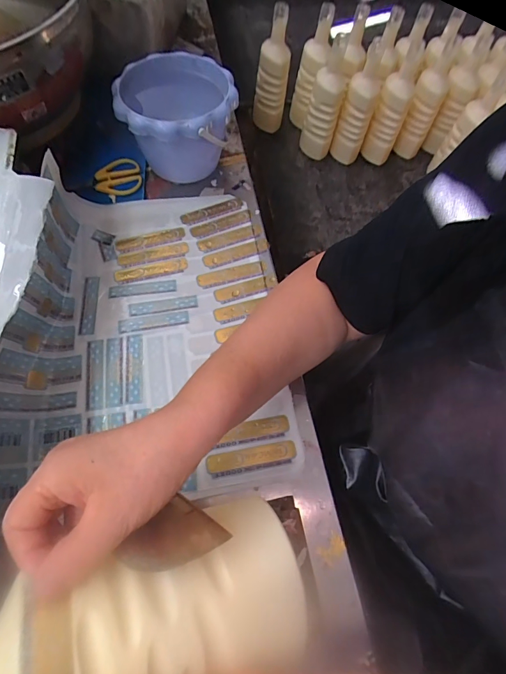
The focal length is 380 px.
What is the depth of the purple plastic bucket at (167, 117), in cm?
50.8
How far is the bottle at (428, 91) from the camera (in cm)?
87.0
